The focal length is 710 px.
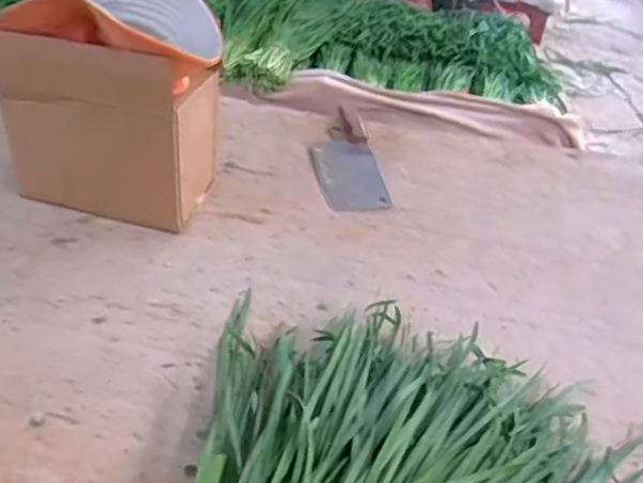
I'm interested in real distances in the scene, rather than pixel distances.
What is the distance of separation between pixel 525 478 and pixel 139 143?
52.1cm

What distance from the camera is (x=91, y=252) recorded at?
806mm

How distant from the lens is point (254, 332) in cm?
71.2

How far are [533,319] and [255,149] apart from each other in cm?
45.7

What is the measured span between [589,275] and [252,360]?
0.42m

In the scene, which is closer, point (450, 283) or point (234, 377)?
point (234, 377)

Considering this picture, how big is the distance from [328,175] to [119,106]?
310 millimetres

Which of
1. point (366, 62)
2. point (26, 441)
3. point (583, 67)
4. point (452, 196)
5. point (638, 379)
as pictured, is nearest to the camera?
point (26, 441)

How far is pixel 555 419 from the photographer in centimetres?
63.9

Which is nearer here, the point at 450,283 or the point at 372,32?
the point at 450,283

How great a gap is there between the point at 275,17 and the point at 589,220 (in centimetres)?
101.7

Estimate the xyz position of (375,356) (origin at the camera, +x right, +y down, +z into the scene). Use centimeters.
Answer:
(5.1, 10.7, 66.5)

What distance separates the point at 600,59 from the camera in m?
2.52

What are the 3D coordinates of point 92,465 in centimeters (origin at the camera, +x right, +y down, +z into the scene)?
(-18.6, 18.2, 57.2)

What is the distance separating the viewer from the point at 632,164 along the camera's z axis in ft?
3.40

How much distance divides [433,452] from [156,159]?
447 millimetres

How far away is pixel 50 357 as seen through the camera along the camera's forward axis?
0.67 metres

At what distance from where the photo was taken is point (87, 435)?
598mm

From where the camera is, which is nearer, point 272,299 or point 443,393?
point 443,393

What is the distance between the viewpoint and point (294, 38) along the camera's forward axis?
5.555 feet

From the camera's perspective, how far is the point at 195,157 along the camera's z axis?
0.87m

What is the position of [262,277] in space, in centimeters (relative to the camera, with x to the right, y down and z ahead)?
(-6.5, 4.0, 78.9)

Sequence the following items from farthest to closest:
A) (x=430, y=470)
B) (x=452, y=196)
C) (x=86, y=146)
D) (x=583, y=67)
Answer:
(x=583, y=67)
(x=452, y=196)
(x=86, y=146)
(x=430, y=470)
